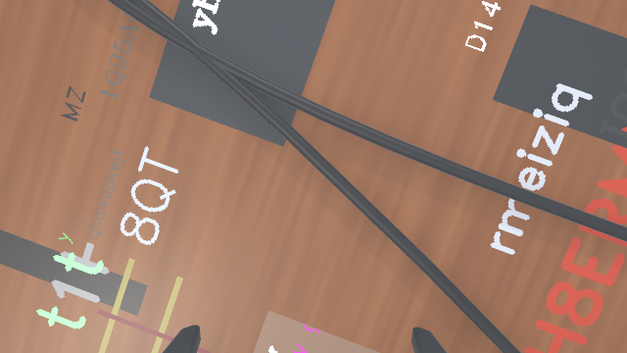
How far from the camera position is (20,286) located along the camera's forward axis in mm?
121

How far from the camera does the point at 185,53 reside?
11.3 centimetres

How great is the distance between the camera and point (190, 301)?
118 millimetres

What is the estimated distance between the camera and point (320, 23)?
0.362 feet

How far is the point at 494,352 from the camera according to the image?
115mm

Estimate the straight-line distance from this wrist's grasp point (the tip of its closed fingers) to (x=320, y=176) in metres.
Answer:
0.037

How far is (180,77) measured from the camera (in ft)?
0.372

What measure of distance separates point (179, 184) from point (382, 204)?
0.161ft

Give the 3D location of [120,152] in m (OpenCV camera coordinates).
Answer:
(-0.047, -0.006, 0.116)

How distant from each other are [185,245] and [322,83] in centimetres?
5.1

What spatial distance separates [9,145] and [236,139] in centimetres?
5.7

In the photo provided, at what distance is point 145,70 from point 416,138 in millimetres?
66

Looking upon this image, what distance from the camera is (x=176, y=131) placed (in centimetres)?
11.5

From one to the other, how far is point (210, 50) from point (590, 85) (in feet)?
0.284

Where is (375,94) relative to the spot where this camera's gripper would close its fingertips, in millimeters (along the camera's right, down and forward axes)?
(16, -56, -2)

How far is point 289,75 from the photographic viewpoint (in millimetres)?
112

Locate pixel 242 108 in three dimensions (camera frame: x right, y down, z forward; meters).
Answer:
(-0.017, -0.016, 0.113)

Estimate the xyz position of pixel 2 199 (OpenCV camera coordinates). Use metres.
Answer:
(-0.078, 0.006, 0.119)

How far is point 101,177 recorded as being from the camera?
0.384ft
